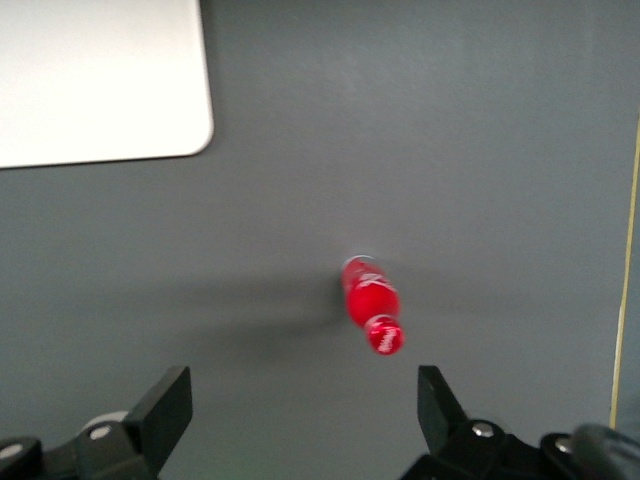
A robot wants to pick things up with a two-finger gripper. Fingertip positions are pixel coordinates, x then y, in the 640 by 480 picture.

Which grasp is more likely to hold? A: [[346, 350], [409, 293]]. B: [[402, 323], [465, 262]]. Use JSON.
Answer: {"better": "A", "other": "finger_hits_object"}

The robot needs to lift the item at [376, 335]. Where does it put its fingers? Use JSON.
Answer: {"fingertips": [[354, 336], [406, 313]]}

